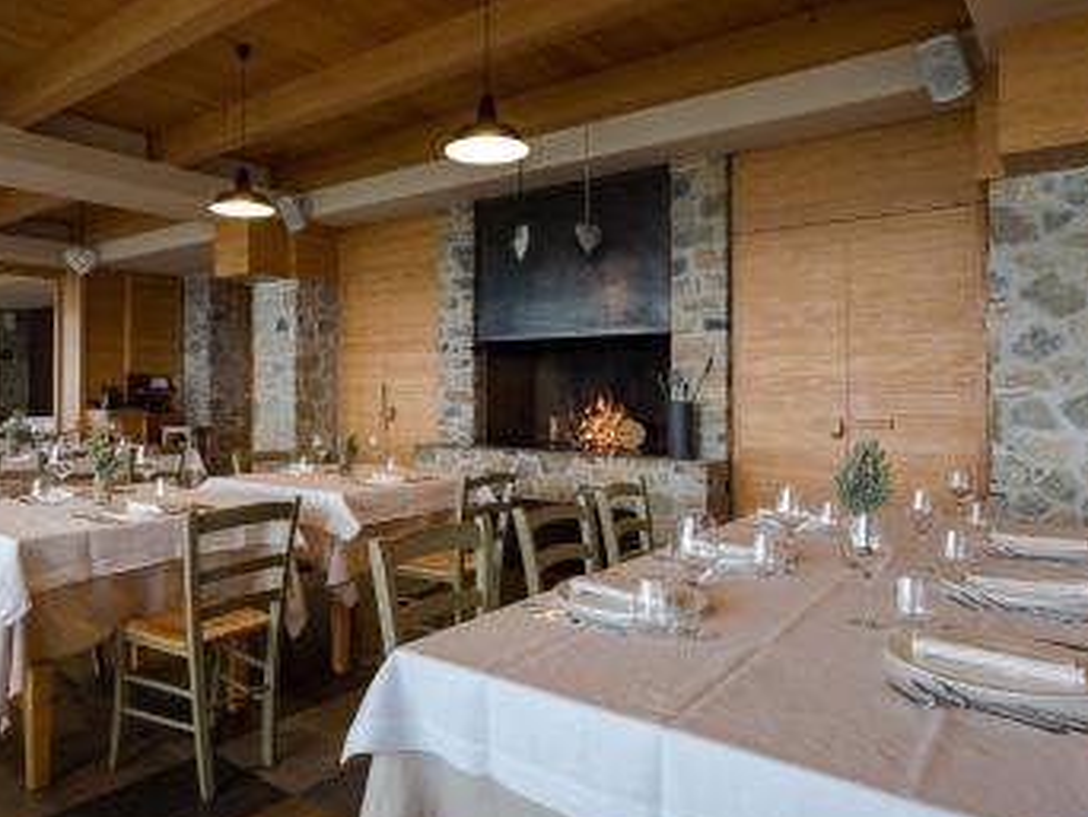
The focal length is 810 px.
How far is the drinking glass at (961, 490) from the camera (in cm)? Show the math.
Opposite edges: (955, 465), (963, 515)
Real size ≈ 17.3 cm
Size in the image = sqrt((963 - 955)^2 + (515 - 465)^2) = 51 px
Distance from the camera = focal length * real size / size in the image = 810 * 17.3 / 51 = 274.8 cm
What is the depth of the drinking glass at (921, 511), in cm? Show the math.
Opposite edges: (920, 487), (923, 535)
Real size ≈ 16.2 cm
Size in the image = sqrt((923 - 920)^2 + (535 - 487)^2) = 48 px
Distance from the camera = focal length * real size / size in the image = 810 * 16.2 / 48 = 273.4 cm
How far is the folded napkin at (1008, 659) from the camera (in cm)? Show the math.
Opposite edges: (910, 646), (1086, 679)
Real size ≈ 31.7 cm
Size in the image = sqrt((1086 - 910)^2 + (679 - 646)^2) = 179 px
Distance from the camera = focal length * real size / size in the image = 810 * 31.7 / 179 = 143.4 cm
